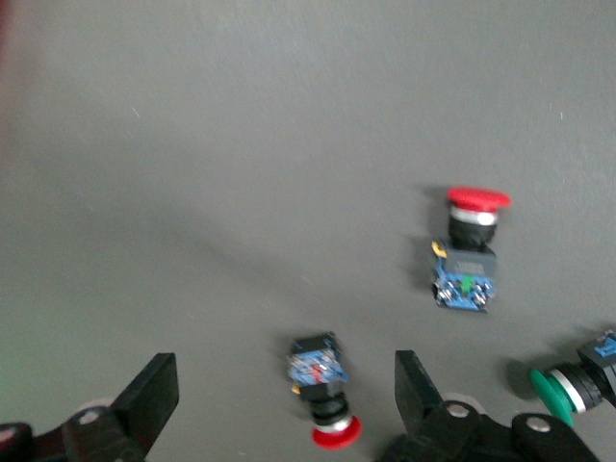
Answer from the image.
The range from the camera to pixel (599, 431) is 0.28 meters.
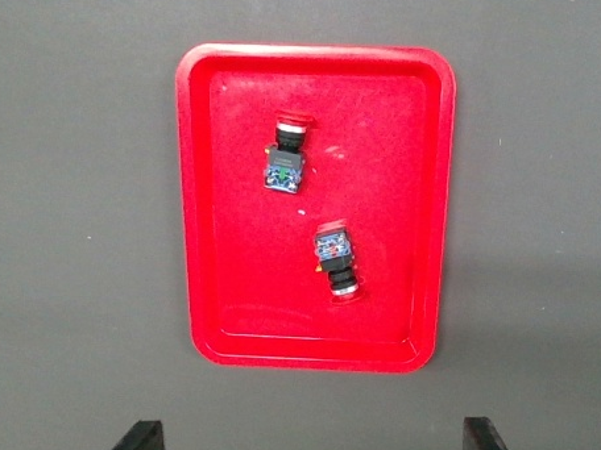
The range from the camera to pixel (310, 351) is 0.56 meters.
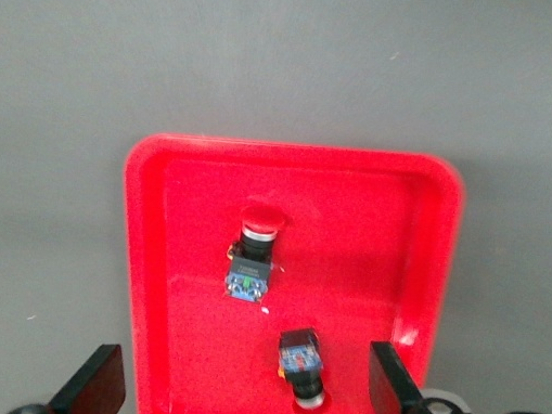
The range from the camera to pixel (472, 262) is 0.36 meters.
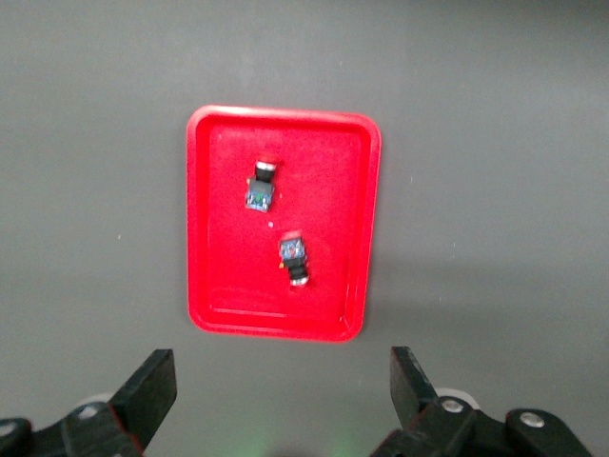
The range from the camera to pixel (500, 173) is 0.52 meters.
